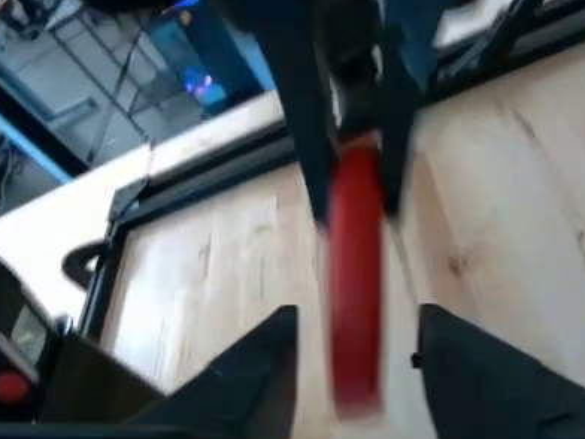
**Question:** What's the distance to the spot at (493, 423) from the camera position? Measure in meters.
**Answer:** 0.068 m

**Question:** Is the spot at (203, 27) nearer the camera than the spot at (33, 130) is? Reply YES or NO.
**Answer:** YES

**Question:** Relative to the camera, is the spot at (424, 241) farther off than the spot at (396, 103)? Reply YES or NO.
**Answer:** YES

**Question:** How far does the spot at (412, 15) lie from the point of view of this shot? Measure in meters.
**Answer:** 0.118 m

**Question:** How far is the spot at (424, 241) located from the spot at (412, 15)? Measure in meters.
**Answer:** 0.328 m

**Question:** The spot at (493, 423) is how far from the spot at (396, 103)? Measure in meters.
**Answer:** 0.081 m

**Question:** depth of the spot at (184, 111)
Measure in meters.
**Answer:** 2.809 m

